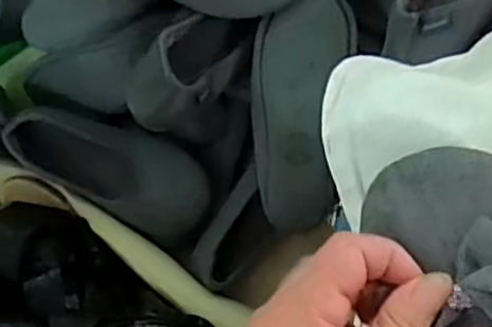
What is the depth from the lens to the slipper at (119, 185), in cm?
77.8
